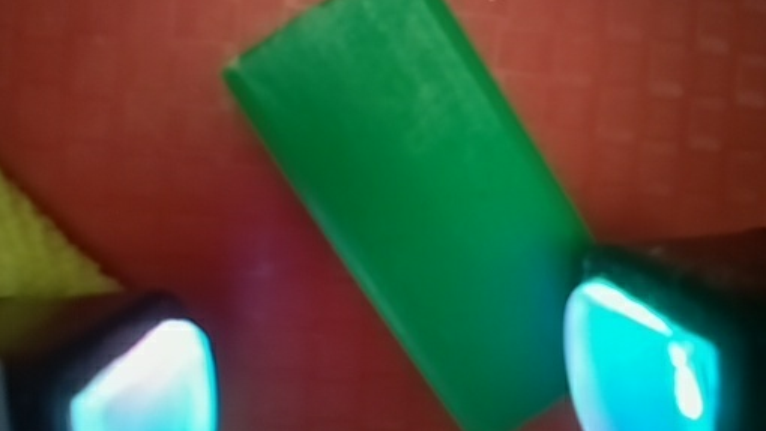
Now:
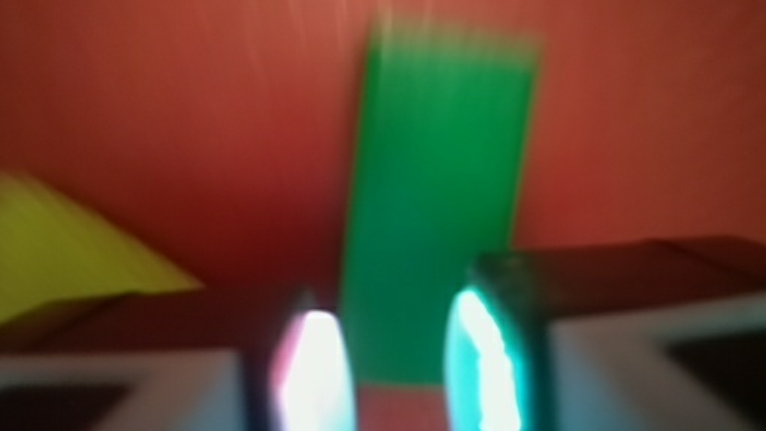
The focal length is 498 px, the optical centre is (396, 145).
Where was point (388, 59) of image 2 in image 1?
moved
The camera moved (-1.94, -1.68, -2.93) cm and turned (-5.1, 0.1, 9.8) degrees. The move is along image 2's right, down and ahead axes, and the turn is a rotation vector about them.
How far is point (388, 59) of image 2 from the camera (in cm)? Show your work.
In image 1: it moved, so can't triangulate
Depth ≈ 9.2 cm
